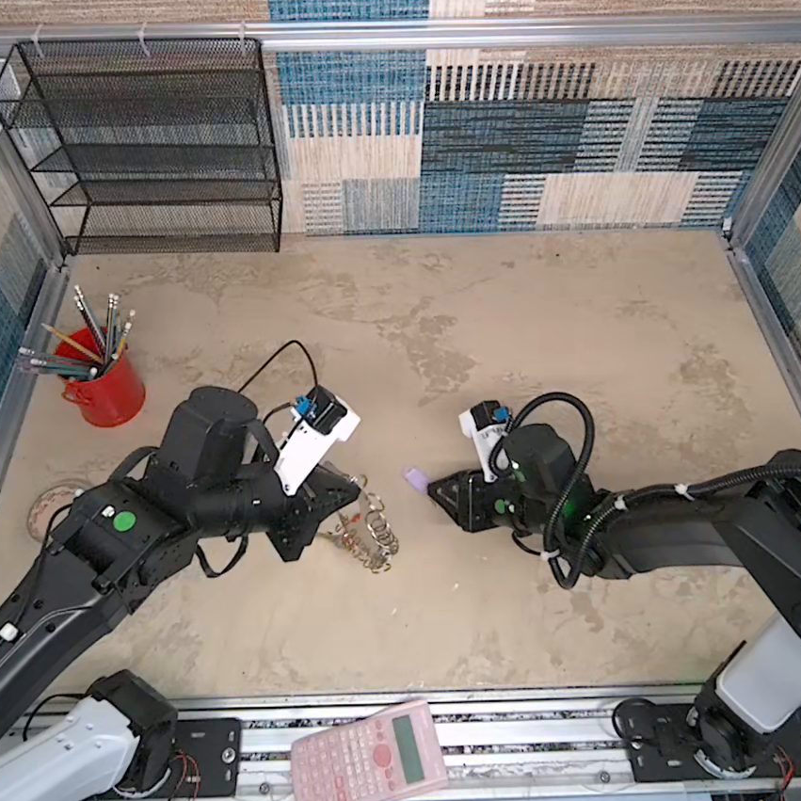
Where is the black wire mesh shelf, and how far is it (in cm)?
(169, 145), 111.5 cm
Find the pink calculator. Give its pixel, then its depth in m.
(393, 755), 0.740 m
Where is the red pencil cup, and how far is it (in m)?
(104, 381), 0.924 m
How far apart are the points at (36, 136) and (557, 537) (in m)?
0.935
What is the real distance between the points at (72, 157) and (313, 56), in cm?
40.4
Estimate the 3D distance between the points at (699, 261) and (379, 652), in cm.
81.8
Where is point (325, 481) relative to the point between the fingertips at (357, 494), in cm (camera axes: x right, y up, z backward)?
-2.8, 2.8, 6.1
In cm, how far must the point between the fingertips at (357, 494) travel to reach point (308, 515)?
11.0
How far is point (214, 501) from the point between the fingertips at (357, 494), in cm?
17.4
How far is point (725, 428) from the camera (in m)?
1.000
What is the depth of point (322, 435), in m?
0.626
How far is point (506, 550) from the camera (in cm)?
83.3
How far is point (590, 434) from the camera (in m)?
0.759
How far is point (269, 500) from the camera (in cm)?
61.9
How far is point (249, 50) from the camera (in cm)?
94.9
